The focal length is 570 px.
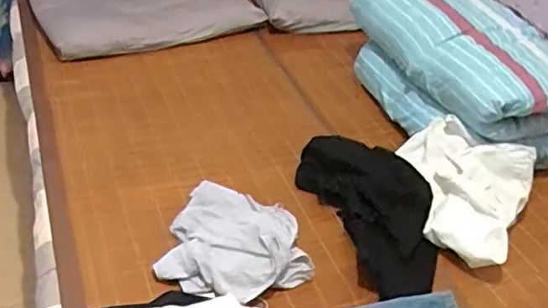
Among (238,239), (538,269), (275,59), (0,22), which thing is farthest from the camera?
(0,22)

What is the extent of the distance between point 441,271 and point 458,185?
0.211 m

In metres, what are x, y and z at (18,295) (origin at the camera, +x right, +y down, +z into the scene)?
(-0.709, 0.394, 1.567)

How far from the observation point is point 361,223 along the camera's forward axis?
1302 millimetres

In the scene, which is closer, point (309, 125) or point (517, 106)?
point (517, 106)

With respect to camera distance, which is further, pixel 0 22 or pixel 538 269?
pixel 0 22

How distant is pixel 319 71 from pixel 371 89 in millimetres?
207

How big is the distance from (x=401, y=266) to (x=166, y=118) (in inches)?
29.97

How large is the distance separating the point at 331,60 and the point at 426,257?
0.831 meters

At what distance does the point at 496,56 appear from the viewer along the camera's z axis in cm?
138.3

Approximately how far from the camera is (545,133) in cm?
142.5

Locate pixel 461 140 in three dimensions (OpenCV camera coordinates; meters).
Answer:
(0.449, -0.033, 1.384)

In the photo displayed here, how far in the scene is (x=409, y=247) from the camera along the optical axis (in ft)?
4.115

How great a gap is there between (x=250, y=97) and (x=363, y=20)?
453mm

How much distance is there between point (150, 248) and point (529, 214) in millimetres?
900

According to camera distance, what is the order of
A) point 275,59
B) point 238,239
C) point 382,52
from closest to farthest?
point 238,239 → point 382,52 → point 275,59

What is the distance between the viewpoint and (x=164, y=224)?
4.094ft

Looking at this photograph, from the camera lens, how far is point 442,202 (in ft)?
4.253

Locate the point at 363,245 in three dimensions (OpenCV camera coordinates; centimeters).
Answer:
(19.7, 20.2, 127.2)

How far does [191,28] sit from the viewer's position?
1.877 meters

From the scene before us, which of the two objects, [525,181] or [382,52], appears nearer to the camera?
[525,181]

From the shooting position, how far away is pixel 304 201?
4.433 feet

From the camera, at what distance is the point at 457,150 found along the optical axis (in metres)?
1.388
